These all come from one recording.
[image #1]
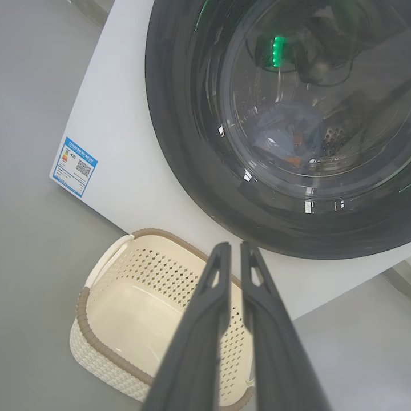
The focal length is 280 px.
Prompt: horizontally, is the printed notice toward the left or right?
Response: left

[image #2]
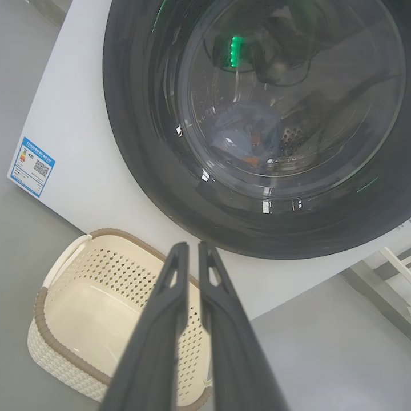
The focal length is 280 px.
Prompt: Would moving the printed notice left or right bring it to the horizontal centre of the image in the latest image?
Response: right

